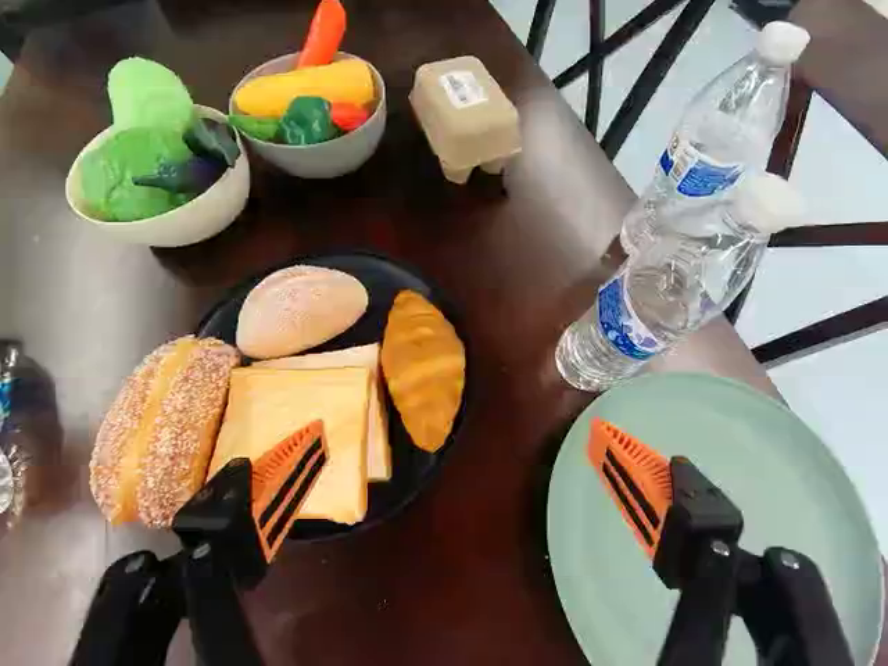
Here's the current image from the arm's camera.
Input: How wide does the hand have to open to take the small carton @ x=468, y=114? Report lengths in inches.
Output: About 3.7 inches, judging by the image.
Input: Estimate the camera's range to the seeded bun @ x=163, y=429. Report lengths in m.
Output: Roughly 0.208 meters.
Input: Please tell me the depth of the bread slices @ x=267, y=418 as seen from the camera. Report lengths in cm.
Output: I'd estimate 24.2 centimeters.
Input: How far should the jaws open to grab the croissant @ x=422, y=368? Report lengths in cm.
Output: Probably around 6.6 centimeters.
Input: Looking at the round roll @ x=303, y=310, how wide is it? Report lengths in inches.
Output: Looks like 2.6 inches.
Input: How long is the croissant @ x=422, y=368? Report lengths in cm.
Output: Looks like 12.8 centimeters.
